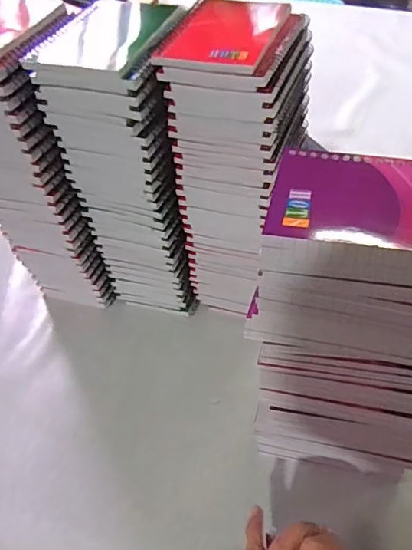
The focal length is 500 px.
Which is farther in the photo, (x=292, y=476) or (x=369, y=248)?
(x=292, y=476)

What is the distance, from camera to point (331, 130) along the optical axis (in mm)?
803

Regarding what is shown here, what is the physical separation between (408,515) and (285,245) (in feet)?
0.975

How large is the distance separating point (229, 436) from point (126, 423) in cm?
10.4

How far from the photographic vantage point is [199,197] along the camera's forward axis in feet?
1.532

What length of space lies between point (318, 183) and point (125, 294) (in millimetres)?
364

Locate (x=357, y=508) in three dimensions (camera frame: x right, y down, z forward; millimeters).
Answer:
(130, 201, 401)

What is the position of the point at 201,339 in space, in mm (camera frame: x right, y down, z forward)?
(-2, 69, 524)

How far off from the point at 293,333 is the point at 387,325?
59 mm

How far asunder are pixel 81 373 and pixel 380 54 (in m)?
0.811

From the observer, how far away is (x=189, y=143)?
16.98 inches

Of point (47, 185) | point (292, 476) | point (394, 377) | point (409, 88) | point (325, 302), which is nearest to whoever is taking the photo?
point (325, 302)

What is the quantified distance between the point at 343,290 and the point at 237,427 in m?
0.239

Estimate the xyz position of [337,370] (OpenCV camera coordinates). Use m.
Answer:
(0.085, 0.062, 0.307)

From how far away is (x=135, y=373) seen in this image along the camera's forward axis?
522mm

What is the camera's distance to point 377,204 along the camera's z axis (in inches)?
9.89

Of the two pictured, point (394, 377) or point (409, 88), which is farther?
point (409, 88)

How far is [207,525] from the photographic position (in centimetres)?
40.3

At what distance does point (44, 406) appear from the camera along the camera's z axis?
0.512 metres

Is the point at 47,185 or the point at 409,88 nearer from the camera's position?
the point at 47,185

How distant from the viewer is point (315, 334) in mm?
292

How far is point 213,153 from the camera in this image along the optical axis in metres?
0.438

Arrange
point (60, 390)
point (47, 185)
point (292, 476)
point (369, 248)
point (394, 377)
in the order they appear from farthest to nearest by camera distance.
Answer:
point (60, 390) → point (47, 185) → point (292, 476) → point (394, 377) → point (369, 248)
